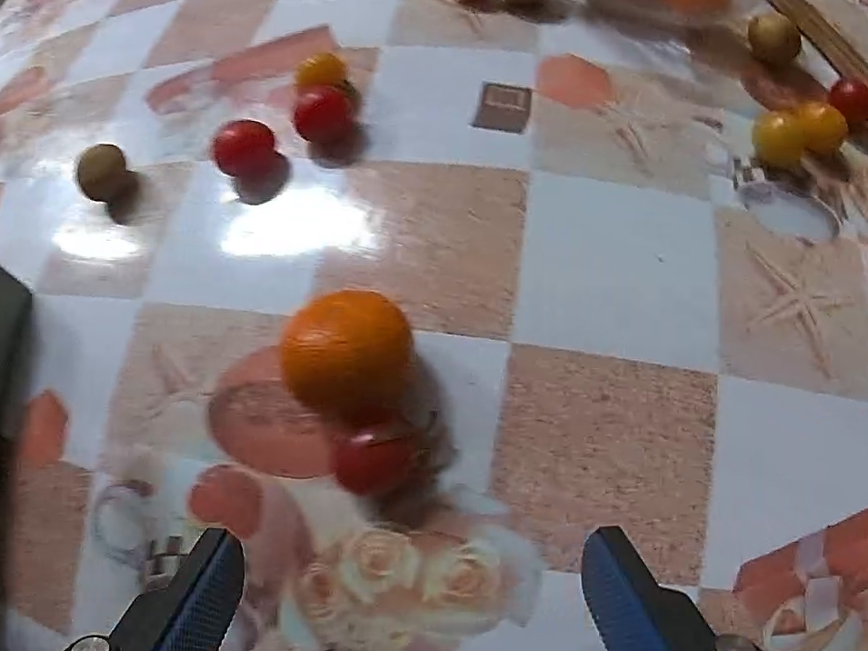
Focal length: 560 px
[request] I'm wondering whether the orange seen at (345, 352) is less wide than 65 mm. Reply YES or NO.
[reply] YES
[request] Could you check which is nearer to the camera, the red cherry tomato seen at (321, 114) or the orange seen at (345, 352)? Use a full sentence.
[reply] From the camera's viewpoint, the closer of the red cherry tomato seen at (321, 114) and the orange seen at (345, 352) is the orange.
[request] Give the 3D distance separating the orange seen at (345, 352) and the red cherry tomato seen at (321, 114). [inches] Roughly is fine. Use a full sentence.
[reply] Between the orange seen at (345, 352) and the red cherry tomato seen at (321, 114), the distance is 4 in.
